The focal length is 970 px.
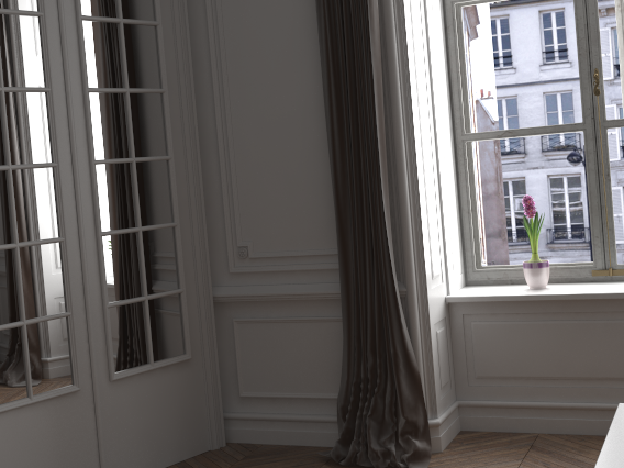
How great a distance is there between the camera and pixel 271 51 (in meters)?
4.84

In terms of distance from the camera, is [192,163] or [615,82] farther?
[615,82]

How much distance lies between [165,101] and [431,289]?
1596mm

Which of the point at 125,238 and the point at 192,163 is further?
the point at 192,163

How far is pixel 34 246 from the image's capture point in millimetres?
4174

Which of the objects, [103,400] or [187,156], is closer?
[103,400]

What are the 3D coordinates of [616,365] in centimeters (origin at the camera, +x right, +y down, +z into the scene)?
(144, 62, 469)

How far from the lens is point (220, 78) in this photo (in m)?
4.96

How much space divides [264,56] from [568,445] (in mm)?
2377

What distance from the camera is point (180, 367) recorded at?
484cm

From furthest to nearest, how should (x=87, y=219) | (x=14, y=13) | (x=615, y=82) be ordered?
(x=615, y=82), (x=87, y=219), (x=14, y=13)

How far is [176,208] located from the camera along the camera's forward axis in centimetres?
482

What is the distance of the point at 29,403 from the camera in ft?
13.5

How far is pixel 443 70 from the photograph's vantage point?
5.09 metres

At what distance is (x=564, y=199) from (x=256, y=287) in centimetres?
369

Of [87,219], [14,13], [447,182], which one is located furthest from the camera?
[447,182]

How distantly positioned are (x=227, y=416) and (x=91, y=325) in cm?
104

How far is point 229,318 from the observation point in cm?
507

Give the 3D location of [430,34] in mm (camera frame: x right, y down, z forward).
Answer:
(595, -1007, 4897)

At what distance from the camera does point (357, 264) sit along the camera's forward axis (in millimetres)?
4669

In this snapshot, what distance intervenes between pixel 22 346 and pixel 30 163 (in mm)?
789

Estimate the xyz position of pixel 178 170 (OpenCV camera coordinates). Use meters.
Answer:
(-0.67, -0.32, 4.85)

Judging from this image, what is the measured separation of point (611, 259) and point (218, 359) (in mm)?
2056
